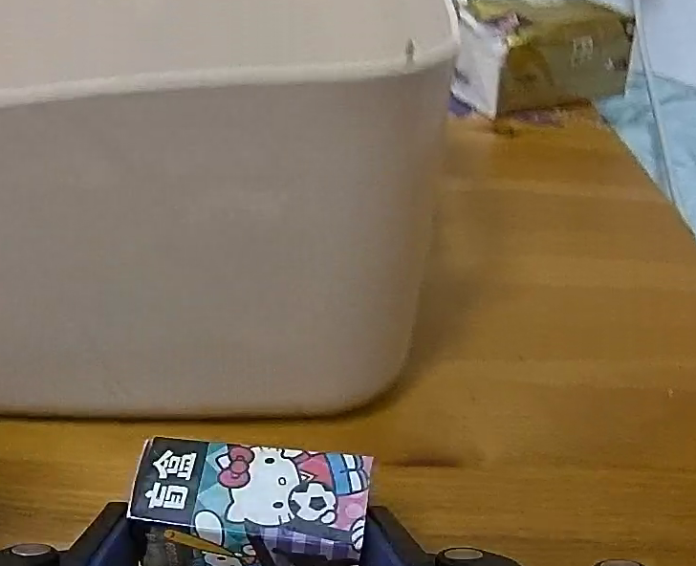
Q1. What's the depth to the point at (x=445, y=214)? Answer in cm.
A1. 34.0 cm

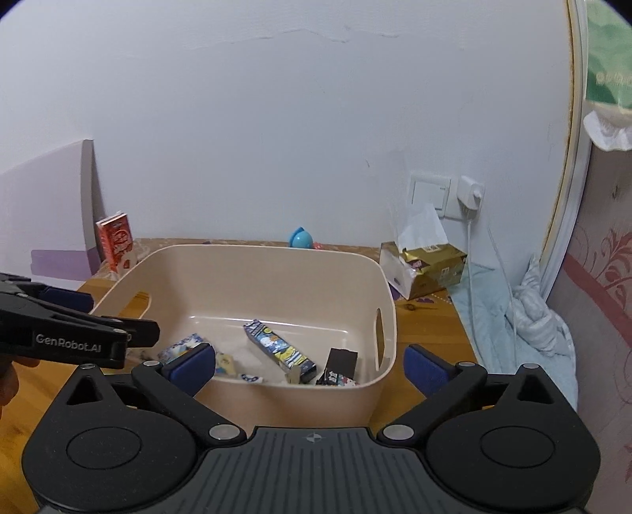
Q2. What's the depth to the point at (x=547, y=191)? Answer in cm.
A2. 51.1 cm

